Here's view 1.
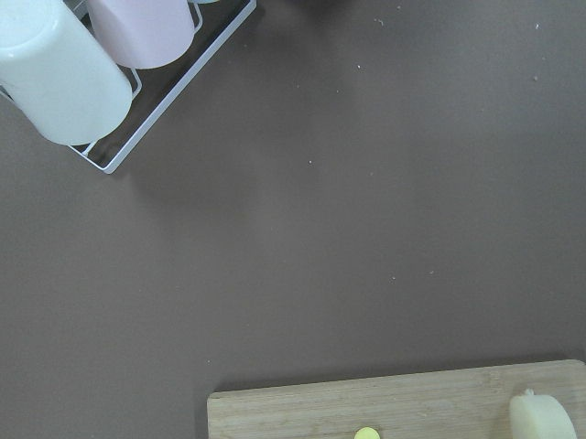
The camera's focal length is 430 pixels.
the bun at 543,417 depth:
0.324 meters
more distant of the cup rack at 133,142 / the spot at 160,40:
the cup rack at 133,142
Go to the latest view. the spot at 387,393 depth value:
0.359 meters
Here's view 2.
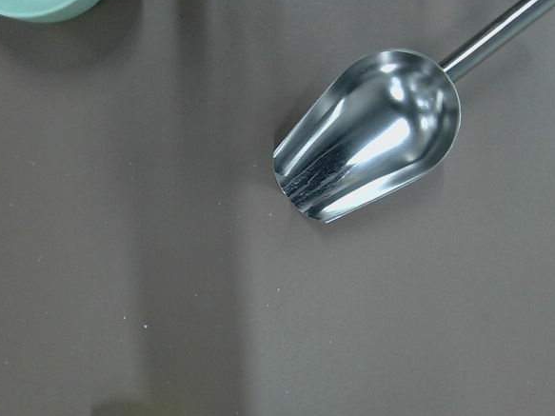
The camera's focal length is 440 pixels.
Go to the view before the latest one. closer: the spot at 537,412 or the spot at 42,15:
the spot at 42,15
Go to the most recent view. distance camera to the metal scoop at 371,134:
0.338 meters
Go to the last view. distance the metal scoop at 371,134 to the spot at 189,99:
0.153 meters
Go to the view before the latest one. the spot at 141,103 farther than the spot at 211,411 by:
0.053 meters
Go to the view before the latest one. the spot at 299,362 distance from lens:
0.375 meters
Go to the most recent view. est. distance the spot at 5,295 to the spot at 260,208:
0.236 meters
